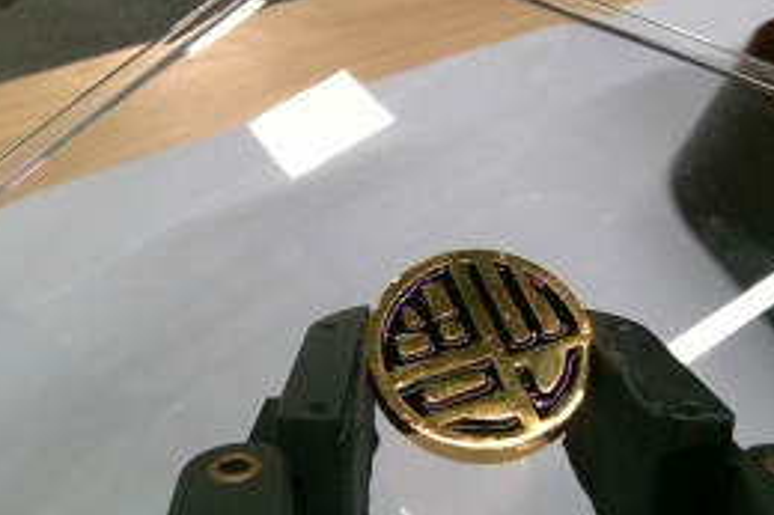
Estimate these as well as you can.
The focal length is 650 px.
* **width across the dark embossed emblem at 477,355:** 3.1 cm
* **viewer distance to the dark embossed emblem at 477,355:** 9.2 cm
